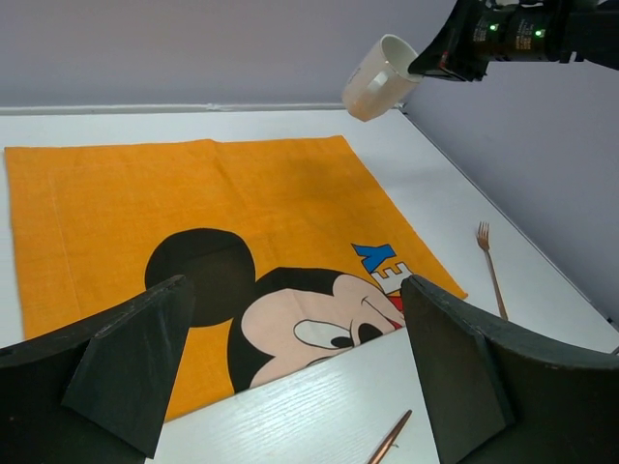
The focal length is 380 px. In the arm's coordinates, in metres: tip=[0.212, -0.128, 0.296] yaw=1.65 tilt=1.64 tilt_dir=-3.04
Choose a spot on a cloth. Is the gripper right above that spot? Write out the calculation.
Cloth: at (295, 248)
Spot straight below the gripper: (213, 456)
Offset right in the image ≈ 0.072 m
Offset up in the image ≈ 0.273 m
Image right, in the arm's axes = (cos(yaw), sin(yaw)) = (cos(1.65), sin(1.65)) = (-0.079, 0.997)
Image up, in the arm's axes = (-sin(yaw), cos(yaw)) = (-0.997, -0.079)
Move = offset right · image right + offset up · image up = 0.072 · (-0.079, 0.997) + 0.273 · (-0.997, -0.079) = (-0.278, 0.050) m
Goal = tip + move = (0.212, -0.128) + (-0.278, 0.050) = (-0.066, -0.078) m
Length of the move = √((-0.278)² + 0.050²) = 0.282 m
Lined up (within 0.02 m)? 0.282 ≥ 0.02, so no
